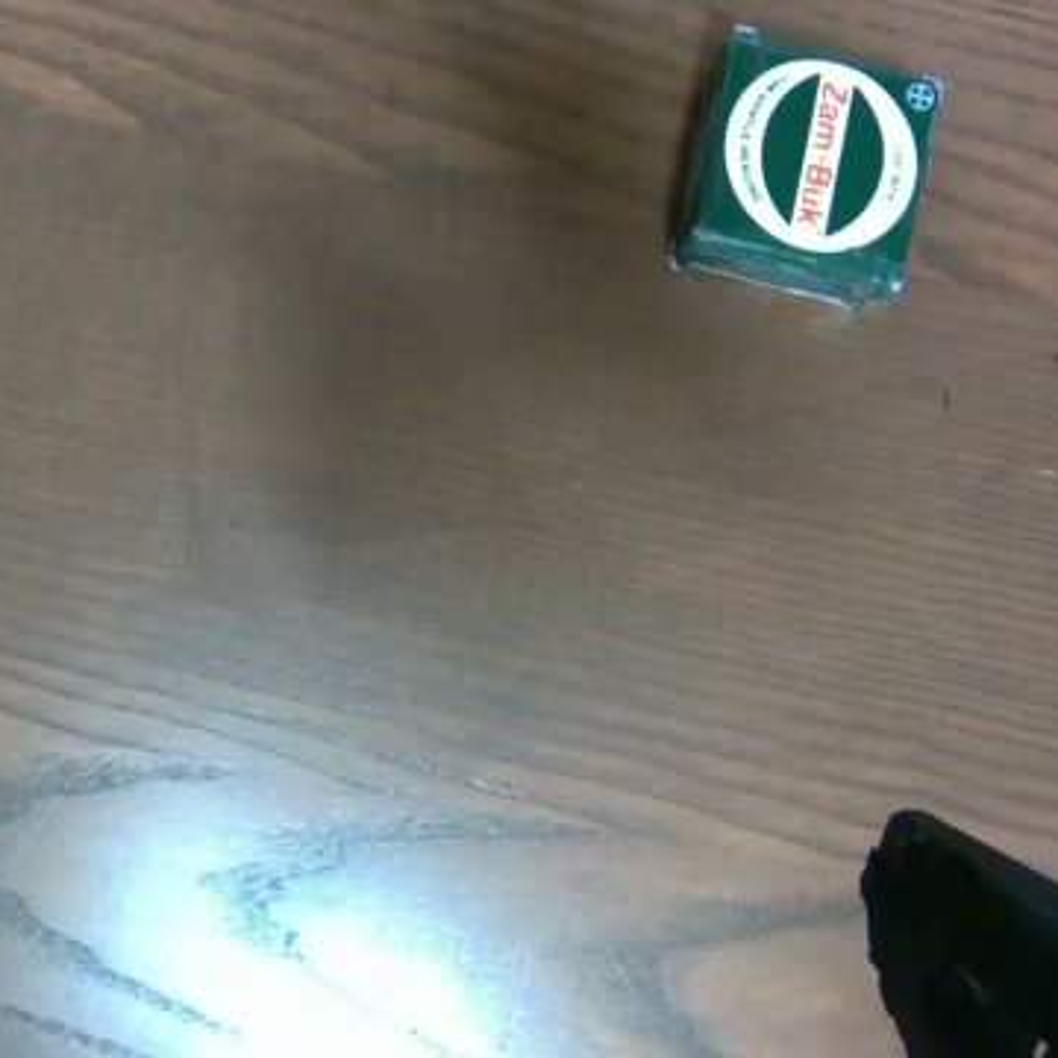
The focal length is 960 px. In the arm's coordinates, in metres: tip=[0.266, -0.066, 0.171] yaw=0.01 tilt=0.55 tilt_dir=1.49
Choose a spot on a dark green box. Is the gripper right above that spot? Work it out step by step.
Dark green box: pixel (809, 171)
Spot straight below the gripper: (362, 704)
Gap right in the image ~ 0.123 m
Gap up in the image ~ 0.152 m
Image right, in the arm's axes = (cos(yaw), sin(yaw)) = (cos(0.01), sin(0.01)) = (1.000, 0.010)
Image up, in the arm's axes = (-sin(yaw), cos(yaw)) = (-0.010, 1.000)
Move = gap right * image right + gap up * image up = 0.123 * (1.000, 0.010) + 0.152 * (-0.010, 1.000) = (0.121, 0.153) m
Target = tip + move = (0.266, -0.066) + (0.121, 0.153) = (0.387, 0.087) m
Length of the move = sqrt(0.121**2 + 0.153**2) = 0.195 m
Lined up (within 0.02 m)? 0.195 >= 0.02, so no
